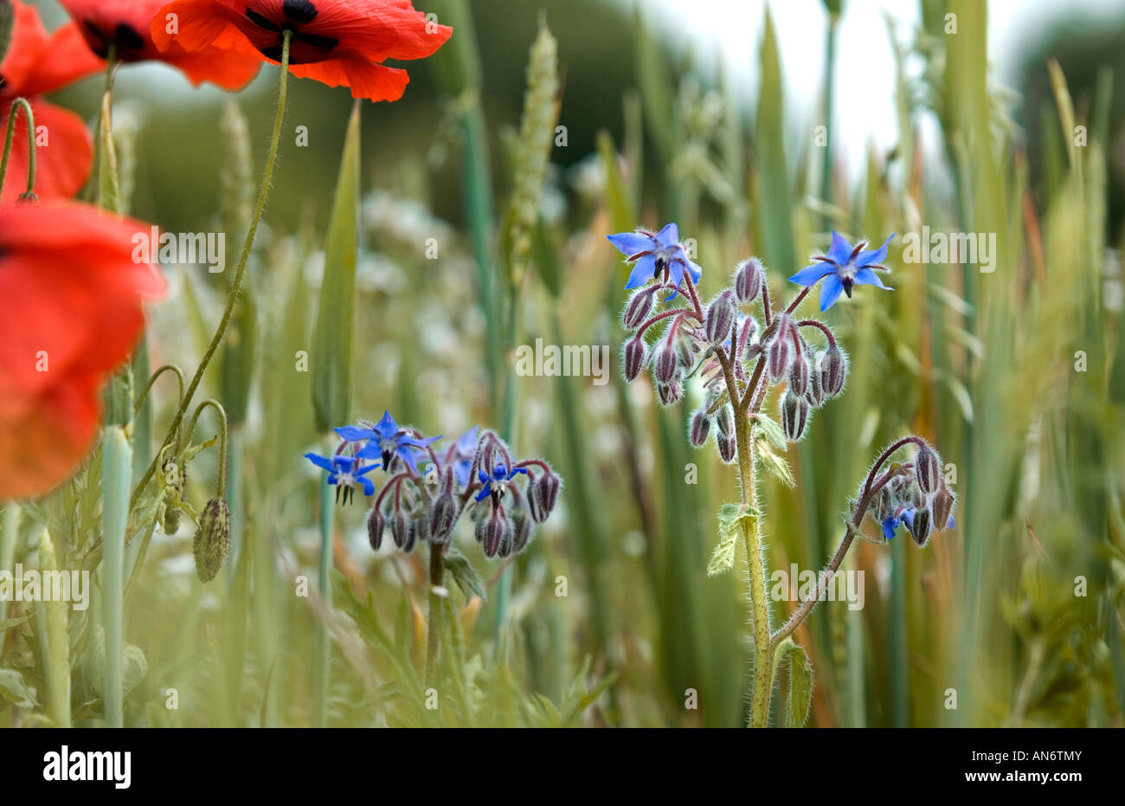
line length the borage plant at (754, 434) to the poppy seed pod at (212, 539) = 13.5 centimetres.
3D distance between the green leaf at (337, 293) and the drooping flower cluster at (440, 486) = 6.1 centimetres.
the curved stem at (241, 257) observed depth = 35.1 centimetres.
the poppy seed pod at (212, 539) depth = 33.8 centimetres.
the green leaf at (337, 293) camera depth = 37.2 centimetres.
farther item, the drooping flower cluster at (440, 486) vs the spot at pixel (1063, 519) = The spot at pixel (1063, 519).
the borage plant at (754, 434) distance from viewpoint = 34.1 centimetres.
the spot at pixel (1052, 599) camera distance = 43.2 centimetres.
